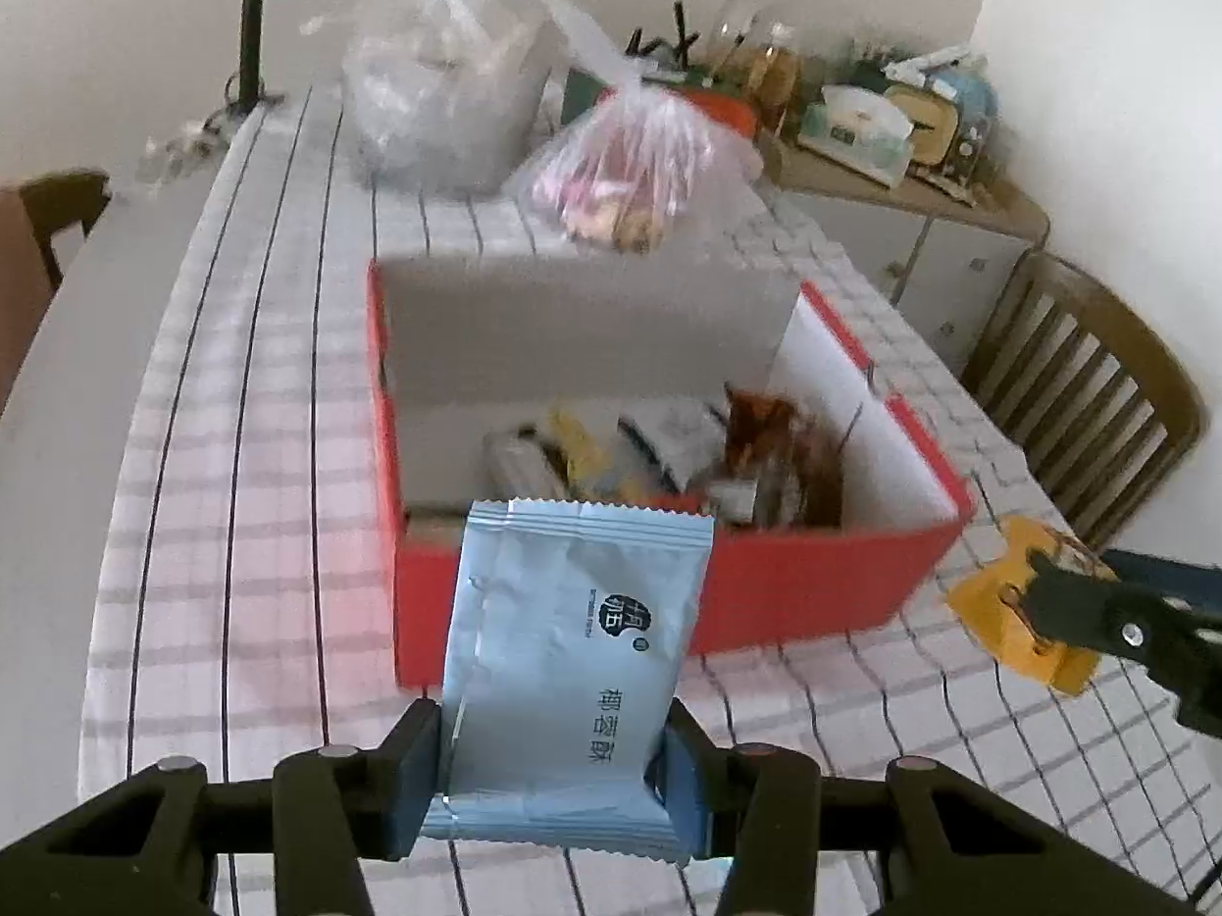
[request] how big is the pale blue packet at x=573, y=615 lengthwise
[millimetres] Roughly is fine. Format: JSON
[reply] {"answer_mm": 64}
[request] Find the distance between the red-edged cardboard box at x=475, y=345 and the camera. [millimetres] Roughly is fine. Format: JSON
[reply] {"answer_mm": 433}
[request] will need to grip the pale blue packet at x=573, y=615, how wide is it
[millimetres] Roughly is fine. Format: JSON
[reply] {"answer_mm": 42}
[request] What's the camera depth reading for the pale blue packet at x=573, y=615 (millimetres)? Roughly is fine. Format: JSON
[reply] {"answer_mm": 132}
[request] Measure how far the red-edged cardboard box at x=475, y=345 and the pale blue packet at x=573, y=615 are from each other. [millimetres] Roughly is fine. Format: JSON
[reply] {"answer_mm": 332}
